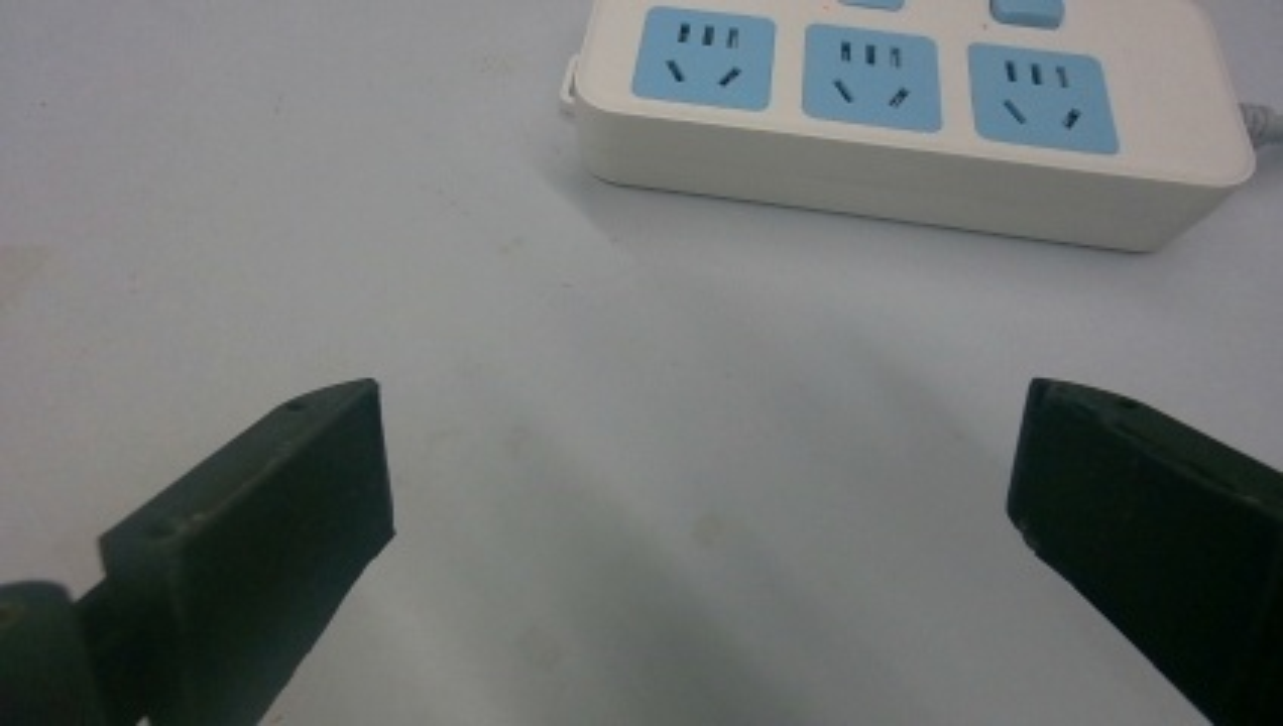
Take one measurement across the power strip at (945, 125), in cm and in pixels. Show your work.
Real size ≈ 16.4 cm
Edges: (576, 125), (1242, 125)
Apparent size = 1242 - 576 = 666 px
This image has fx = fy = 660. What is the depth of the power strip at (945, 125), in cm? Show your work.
Distance from the camera = focal length · real size / apparent size = 660 · 16.4 / 666 = 16.3 cm
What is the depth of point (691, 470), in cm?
15.1
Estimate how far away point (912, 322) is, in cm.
16.9
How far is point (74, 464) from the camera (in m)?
0.15
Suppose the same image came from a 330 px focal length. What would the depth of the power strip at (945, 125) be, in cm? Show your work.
Distance from the camera = focal length · real size / apparent size = 330 · 16.4 / 666 = 8.1 cm
